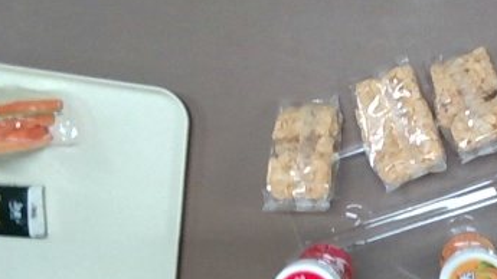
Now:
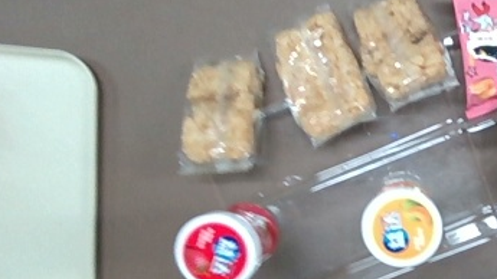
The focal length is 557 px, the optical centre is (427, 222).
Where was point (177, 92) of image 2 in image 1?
[261, 129]
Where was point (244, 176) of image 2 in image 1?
[320, 213]
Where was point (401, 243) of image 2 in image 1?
out of view
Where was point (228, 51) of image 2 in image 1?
[310, 92]
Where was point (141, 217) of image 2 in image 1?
[220, 241]
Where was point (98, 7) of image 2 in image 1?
[195, 48]
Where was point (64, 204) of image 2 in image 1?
[151, 225]
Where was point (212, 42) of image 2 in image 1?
[296, 85]
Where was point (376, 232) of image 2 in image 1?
out of view
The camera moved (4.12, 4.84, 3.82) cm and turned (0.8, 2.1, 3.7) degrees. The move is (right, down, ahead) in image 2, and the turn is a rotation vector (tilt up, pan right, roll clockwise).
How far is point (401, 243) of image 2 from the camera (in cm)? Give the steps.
Same point in image 1: out of view, so can't triangulate
Estimated depth: about 38.3 cm
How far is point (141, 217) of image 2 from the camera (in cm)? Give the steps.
Same point in image 1: (220, 241)
Lens distortion: small
With the camera's turn undone = (220, 241) rotated by (-0.8, -2.1, -3.7) degrees = (198, 263)
Disparity in x = 198 - 141 = 57 px
Pixels from centre = 198 - 427 = -229 px
Depth = (focal length * move right - pixels from centre * move ahead) / disparity = (557 * 4.12 - (-229) * 3.82) / 57 = (2294.84 - (-874.78)) / 57 = 3169.62 / 57 = 55.6 cm
